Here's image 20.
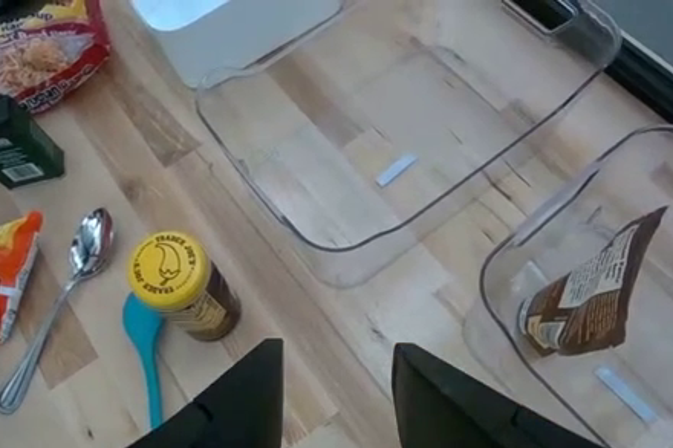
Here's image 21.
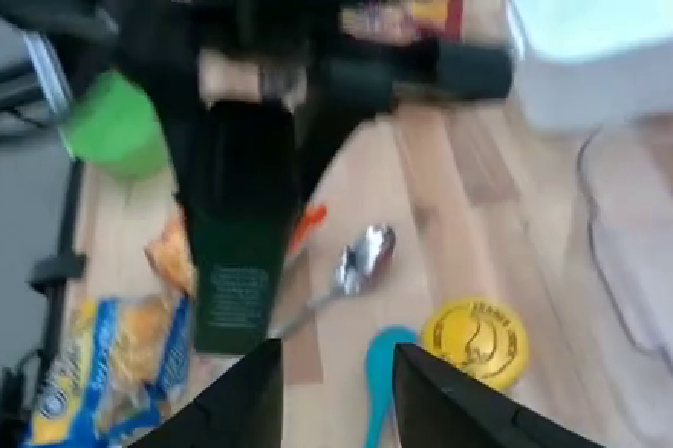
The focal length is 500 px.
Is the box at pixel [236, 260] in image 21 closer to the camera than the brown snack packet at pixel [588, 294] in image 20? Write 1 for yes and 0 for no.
1
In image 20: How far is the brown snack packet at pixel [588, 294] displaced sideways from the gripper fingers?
Right by 16.2 centimetres.
